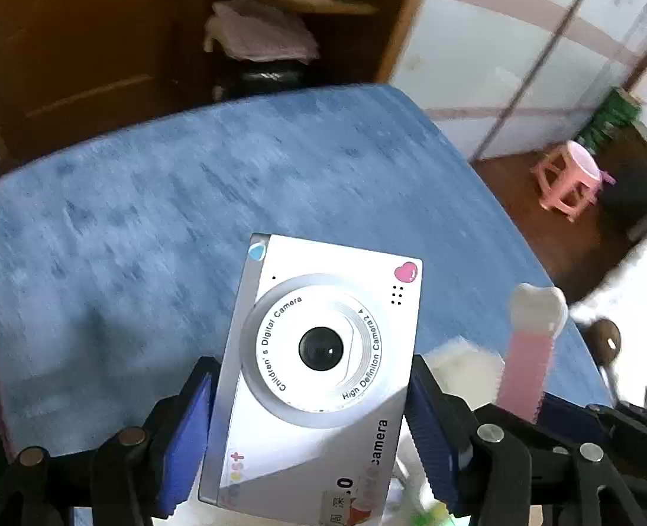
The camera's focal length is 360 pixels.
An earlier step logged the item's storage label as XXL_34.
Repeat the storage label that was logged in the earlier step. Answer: The storage label logged earlier was XXL_34.
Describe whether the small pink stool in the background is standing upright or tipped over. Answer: The small pink stool is standing upright on the floor.
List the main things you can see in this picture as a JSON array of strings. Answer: ["silver digital camera", "blue table surface", "black gripper jaws", "pink and white object", "pink stool", "tiled wall", "wooden floor"]
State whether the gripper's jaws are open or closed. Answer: Open, jaws apart
From the camera's viewpoint, is the blue desk near (x=165, y=230) closer in than pixel (x=177, y=39)? Write 1 for yes and 0 for no. Answer: 1
